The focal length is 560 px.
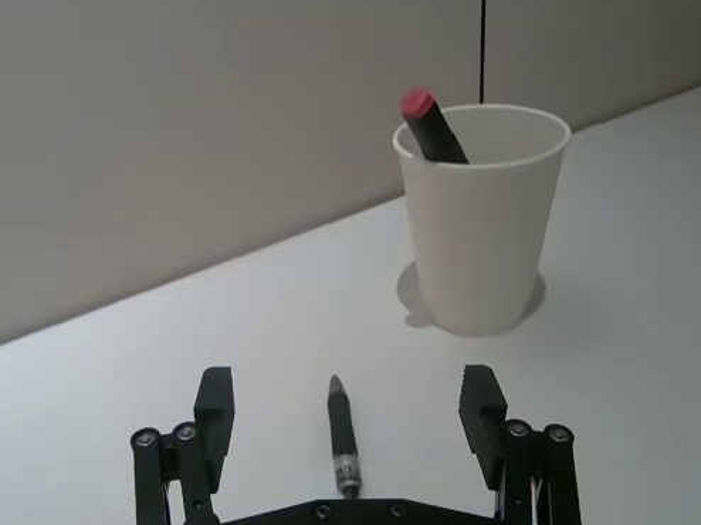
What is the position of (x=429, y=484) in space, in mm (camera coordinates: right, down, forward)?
(35, 99, 249)

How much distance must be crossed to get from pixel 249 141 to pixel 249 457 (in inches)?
9.01

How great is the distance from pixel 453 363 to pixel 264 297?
0.14 meters

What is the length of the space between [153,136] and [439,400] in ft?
0.82

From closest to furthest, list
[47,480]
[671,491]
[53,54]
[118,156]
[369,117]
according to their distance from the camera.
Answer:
[671,491], [47,480], [53,54], [118,156], [369,117]

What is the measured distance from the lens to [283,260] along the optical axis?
0.42 metres

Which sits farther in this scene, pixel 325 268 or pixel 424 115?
pixel 325 268

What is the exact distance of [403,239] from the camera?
1.403 ft

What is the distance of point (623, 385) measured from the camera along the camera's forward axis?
286 mm

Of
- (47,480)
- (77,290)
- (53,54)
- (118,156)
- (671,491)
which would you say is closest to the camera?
(671,491)

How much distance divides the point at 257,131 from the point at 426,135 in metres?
0.19

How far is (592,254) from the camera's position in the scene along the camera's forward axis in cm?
38.6

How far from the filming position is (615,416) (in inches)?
10.64

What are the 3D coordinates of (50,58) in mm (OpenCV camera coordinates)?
(-175, -119, 317)

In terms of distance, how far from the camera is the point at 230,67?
1.226 ft

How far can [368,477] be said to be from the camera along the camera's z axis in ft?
0.84

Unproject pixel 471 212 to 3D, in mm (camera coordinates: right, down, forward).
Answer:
(58, -24, 273)

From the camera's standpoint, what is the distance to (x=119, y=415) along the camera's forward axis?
11.96 inches

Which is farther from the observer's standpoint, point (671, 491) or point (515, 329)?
point (515, 329)

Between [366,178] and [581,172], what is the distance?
7.33 inches

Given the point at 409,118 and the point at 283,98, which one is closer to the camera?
the point at 409,118

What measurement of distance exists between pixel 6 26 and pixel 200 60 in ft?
0.36

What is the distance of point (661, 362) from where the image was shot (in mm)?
297
